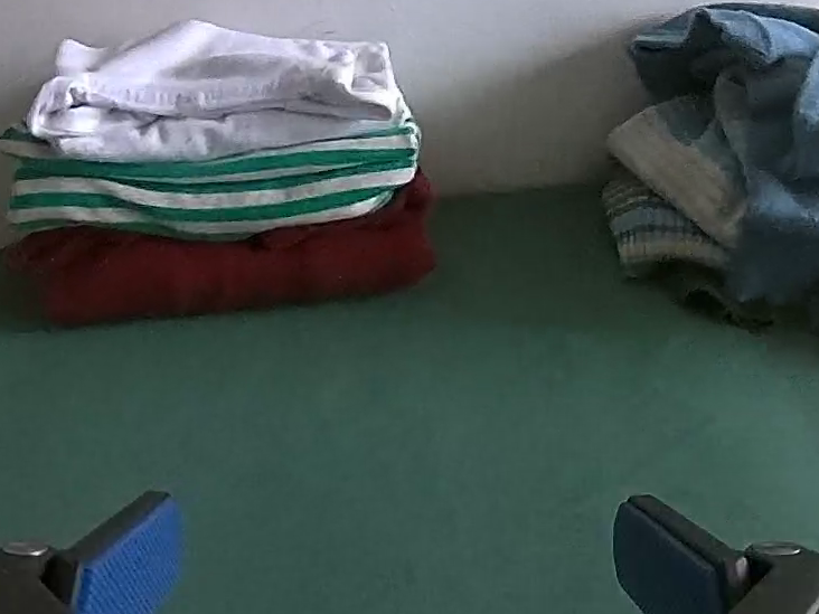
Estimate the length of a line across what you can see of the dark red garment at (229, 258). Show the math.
Real span: about 26.1 cm
Edge pixels: (35, 287), (425, 230)
Apparent span = sqrt((425 - 35)^2 + (287 - 230)^2) = 394 px
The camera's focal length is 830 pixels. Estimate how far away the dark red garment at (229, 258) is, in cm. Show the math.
Depth = focal length * real span / apparent span = 830 * 26.1 / 394 = 55.0 cm
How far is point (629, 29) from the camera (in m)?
0.61
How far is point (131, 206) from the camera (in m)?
0.48
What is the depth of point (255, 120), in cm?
47.1
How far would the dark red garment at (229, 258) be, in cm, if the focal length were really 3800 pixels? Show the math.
Depth = focal length * real span / apparent span = 3800 * 26.1 / 394 = 251.7 cm
